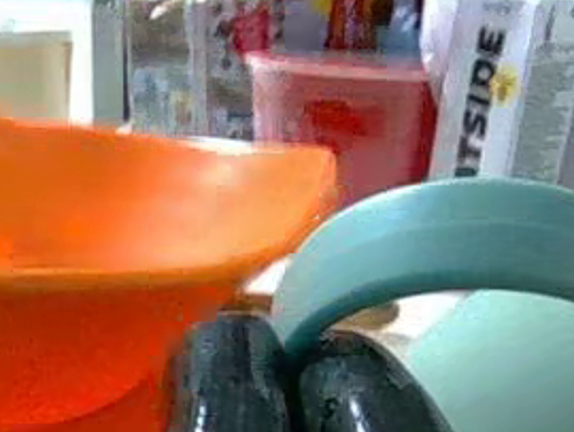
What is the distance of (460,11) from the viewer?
357 millimetres

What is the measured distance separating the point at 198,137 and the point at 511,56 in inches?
8.90

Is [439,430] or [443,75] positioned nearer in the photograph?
[439,430]

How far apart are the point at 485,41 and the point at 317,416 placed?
289mm

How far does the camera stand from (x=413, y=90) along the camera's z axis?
377mm

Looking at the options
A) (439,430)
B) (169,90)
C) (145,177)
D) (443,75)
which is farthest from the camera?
(169,90)

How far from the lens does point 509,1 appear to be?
33.8 centimetres

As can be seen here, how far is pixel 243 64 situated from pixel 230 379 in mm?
422

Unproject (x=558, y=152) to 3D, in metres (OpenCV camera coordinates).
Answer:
(0.105, -0.024, 0.349)

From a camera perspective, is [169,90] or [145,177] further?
[169,90]

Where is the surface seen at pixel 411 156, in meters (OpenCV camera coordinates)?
(0.054, -0.025, 0.389)

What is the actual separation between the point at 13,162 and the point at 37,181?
1.2cm

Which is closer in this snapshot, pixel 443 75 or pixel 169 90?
pixel 443 75

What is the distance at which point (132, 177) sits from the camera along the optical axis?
11.42 inches

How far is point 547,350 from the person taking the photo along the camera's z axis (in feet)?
0.354

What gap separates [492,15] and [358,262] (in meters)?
0.278

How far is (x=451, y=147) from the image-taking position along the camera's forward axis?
36.8 cm

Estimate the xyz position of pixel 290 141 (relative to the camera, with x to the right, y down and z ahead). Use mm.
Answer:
(1, -33, 402)

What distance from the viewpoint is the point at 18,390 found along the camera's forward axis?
0.558ft

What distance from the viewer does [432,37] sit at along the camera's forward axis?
1.211ft

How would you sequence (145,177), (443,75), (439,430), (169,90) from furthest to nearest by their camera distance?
(169,90)
(443,75)
(145,177)
(439,430)

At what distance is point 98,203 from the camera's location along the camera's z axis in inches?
11.35

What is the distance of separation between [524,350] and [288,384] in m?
0.038
